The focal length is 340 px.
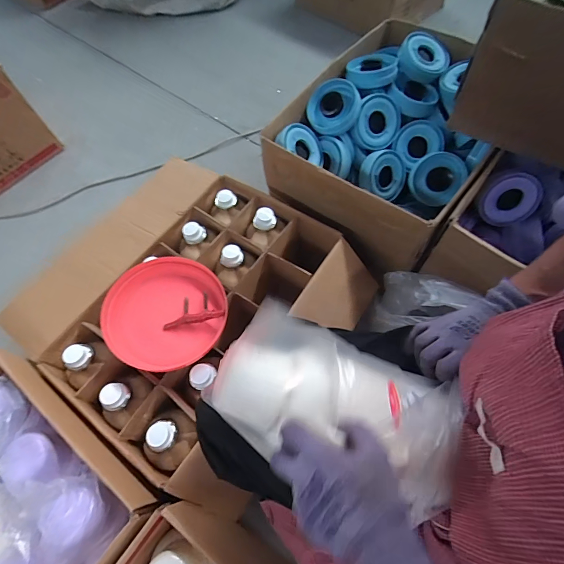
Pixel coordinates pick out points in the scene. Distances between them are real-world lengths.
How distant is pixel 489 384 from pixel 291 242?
0.571 m

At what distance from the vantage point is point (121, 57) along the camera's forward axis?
153.5 cm

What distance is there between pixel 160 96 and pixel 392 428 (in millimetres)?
1570

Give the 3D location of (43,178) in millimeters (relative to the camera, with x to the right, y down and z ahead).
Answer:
(-902, -392, 1303)

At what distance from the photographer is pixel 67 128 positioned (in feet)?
4.279

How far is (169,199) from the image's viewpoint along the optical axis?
863 mm

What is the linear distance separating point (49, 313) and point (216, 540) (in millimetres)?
552

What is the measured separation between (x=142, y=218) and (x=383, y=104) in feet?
2.228

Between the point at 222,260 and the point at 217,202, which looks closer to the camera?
the point at 222,260

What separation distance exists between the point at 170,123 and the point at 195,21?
637mm

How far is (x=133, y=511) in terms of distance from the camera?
1.679ft

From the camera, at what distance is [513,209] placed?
2.719 feet

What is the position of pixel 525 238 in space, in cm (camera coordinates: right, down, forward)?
(59.2, -10.6, 83.7)

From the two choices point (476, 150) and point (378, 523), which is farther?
point (476, 150)

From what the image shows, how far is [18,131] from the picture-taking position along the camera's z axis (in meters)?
1.175

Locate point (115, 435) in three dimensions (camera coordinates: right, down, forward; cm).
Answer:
(-30.4, 27.9, 62.8)

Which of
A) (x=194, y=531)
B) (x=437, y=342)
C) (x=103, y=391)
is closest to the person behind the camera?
(x=437, y=342)

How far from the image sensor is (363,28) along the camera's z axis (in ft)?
5.662

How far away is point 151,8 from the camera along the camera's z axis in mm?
1618

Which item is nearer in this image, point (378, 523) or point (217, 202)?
point (378, 523)

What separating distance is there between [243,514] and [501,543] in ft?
1.736

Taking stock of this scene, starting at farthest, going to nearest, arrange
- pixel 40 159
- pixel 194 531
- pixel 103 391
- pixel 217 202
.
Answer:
pixel 40 159
pixel 217 202
pixel 103 391
pixel 194 531

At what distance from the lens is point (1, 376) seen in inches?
24.49
